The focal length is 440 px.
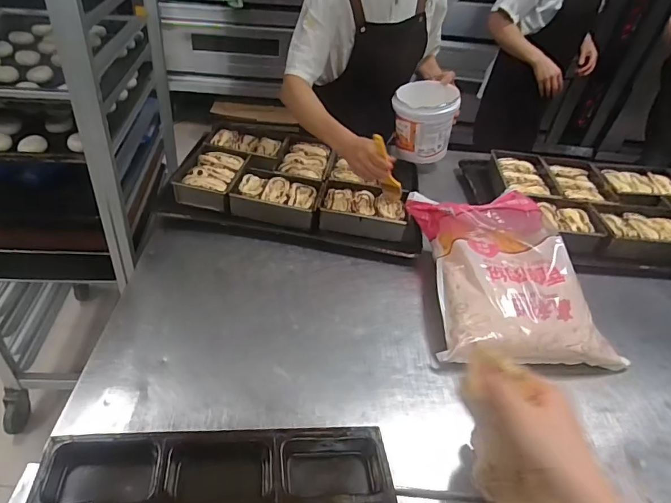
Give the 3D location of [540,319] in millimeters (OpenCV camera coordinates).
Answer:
(326, 109, 740)

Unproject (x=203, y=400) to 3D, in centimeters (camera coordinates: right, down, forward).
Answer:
(-19.7, 22.1, 63.3)

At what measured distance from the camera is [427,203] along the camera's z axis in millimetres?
915

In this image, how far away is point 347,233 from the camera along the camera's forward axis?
961 mm

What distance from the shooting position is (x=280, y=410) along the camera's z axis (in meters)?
0.640

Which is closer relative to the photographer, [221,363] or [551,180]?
[221,363]

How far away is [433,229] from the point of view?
0.924 meters

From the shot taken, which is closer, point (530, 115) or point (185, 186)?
point (185, 186)

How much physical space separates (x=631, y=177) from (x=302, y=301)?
909 mm

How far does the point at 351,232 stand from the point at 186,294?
369 millimetres

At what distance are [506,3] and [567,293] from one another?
1.229m

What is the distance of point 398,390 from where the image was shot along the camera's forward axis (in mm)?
705

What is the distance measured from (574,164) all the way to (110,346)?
117.0 centimetres

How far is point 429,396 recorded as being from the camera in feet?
2.285

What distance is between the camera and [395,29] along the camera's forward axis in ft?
3.762

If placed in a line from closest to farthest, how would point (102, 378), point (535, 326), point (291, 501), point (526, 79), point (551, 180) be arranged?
point (291, 501)
point (102, 378)
point (535, 326)
point (551, 180)
point (526, 79)

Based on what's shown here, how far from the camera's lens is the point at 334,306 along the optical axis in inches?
31.95

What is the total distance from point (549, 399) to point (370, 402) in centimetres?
31.6

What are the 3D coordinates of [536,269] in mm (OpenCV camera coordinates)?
(346, 32, 801)

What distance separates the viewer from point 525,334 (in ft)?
2.393

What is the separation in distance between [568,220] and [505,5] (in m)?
0.944

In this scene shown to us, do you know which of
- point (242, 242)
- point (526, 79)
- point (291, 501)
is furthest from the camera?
point (526, 79)

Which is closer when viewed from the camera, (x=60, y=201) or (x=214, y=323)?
(x=214, y=323)
